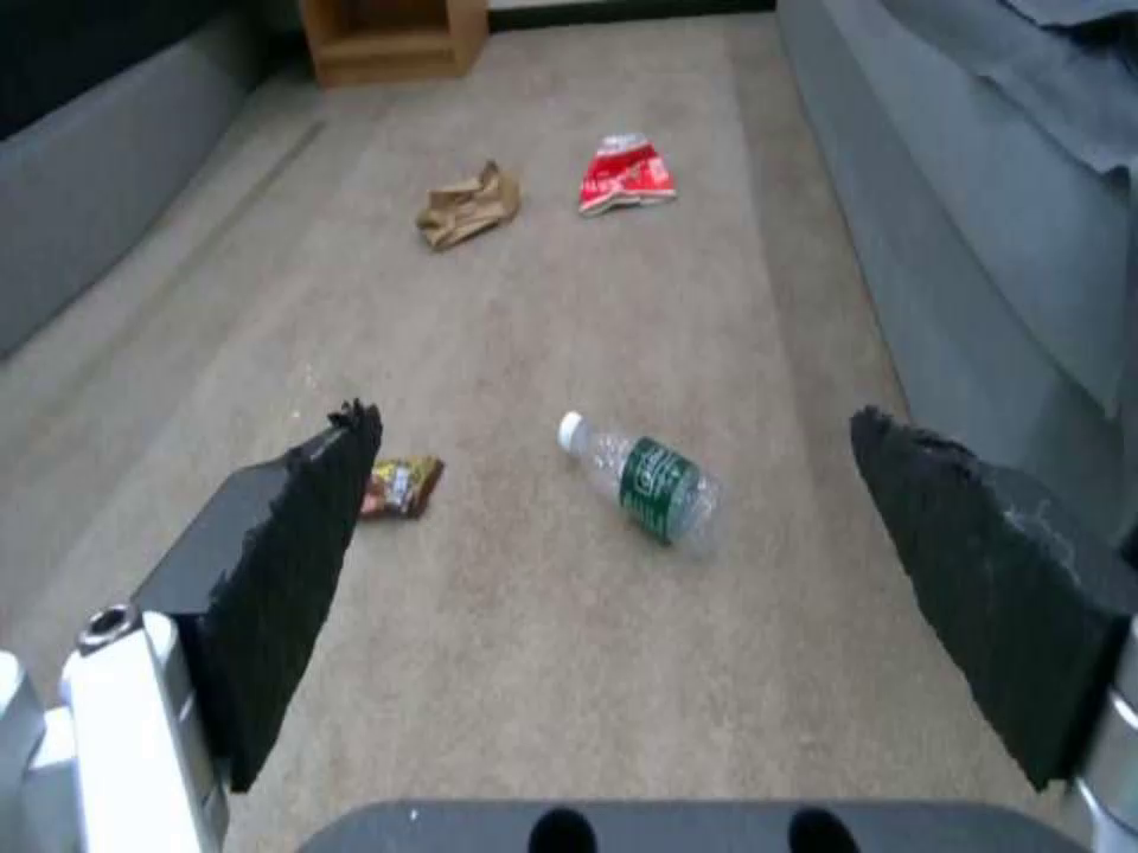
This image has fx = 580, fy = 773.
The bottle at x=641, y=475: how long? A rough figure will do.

7 in

